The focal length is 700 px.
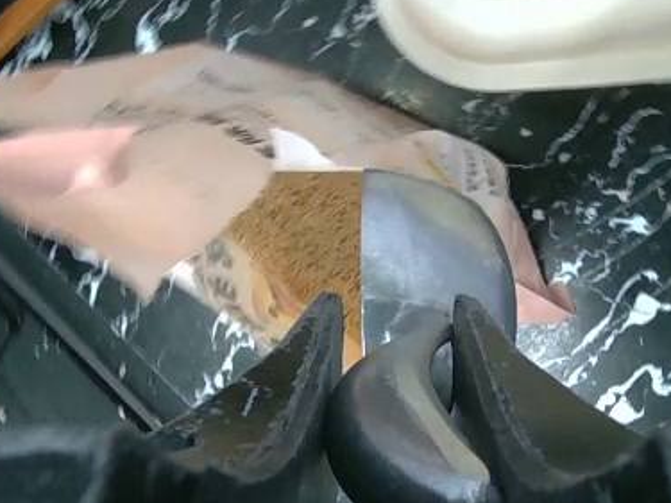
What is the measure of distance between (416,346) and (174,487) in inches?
3.13

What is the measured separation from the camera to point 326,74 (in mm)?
445

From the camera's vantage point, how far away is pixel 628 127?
377mm

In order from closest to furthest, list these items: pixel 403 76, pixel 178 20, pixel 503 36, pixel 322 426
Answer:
pixel 322 426, pixel 503 36, pixel 403 76, pixel 178 20

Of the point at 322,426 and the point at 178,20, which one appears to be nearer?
the point at 322,426

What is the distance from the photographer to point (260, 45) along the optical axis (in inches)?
18.12

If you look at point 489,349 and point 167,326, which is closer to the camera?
point 489,349

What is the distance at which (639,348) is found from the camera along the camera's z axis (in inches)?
15.19

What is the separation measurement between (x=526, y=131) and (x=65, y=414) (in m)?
0.391

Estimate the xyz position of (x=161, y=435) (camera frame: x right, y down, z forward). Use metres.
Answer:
(-0.019, 0.020, 0.081)

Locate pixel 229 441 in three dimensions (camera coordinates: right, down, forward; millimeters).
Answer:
(-11, 21, 79)

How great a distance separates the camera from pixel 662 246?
1.234 feet

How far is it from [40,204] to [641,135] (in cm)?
32.4

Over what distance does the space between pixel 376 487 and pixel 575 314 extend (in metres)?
0.336

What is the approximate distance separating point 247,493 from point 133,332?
1.592 ft

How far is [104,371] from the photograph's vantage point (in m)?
0.534

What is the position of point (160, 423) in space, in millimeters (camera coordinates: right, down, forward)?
(-124, 122, 519)

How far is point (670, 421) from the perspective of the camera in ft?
1.256

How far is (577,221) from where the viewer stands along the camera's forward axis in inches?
15.48

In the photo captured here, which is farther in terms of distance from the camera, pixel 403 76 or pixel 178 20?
pixel 178 20

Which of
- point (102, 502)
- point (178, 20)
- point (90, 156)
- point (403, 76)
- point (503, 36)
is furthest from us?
point (178, 20)

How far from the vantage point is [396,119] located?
16.52 inches

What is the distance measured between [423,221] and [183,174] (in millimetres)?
59
